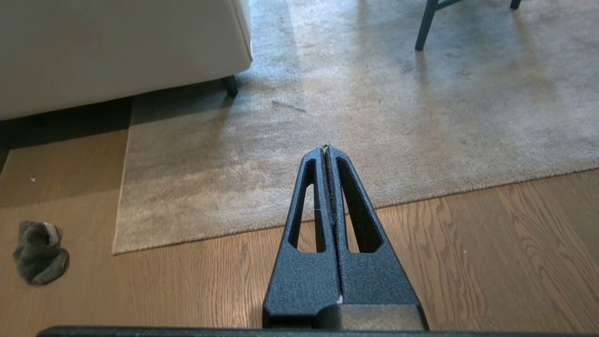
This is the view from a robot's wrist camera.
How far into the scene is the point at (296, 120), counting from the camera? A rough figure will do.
89 centimeters.
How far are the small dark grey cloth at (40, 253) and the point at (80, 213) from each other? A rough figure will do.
13 centimeters.
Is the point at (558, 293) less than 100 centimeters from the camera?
Yes.
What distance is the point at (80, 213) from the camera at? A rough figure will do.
84 centimeters.
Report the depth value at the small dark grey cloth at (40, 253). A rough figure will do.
74 centimeters.
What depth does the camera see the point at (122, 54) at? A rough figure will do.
70 centimeters.
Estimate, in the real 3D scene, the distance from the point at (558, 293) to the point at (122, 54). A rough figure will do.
111 centimeters.
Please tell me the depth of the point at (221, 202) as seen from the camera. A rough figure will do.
80 centimeters.
